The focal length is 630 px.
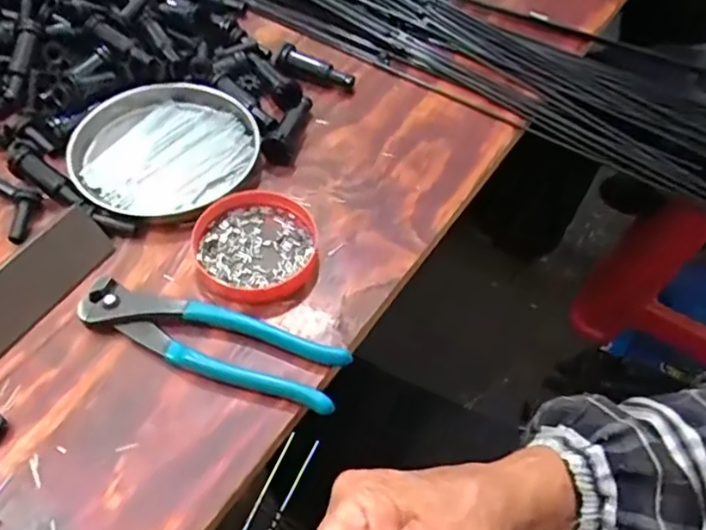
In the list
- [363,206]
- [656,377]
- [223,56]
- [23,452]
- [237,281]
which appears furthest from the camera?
[656,377]

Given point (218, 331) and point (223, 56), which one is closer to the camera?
point (218, 331)

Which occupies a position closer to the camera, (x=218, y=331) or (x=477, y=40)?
(x=218, y=331)

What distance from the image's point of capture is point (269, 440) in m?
0.34

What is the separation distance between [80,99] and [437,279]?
0.93 metres

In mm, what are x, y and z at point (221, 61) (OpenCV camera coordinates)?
(-111, -171, 521)

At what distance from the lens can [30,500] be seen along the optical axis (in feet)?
1.04

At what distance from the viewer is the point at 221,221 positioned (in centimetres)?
43.2

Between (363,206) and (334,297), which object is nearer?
(334,297)

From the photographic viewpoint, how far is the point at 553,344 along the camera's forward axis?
130.1 centimetres

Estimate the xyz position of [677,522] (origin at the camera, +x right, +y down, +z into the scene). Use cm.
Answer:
(15.4, 12.3, 30.5)

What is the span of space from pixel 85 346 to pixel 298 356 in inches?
5.09

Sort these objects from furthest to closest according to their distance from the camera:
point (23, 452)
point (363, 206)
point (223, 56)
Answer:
point (223, 56)
point (363, 206)
point (23, 452)

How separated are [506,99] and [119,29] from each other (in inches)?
12.74

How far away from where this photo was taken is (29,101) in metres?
0.47

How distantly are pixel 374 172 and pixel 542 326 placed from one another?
955 mm

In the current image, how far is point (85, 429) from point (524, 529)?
0.24 meters

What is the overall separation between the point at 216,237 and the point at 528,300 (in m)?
1.03

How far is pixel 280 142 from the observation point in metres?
0.46

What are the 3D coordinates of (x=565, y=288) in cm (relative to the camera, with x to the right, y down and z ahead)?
(45.2, 5.0, 135.6)

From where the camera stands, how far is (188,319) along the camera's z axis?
0.38 meters

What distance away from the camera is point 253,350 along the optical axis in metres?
0.37

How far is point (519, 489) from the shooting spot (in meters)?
0.30
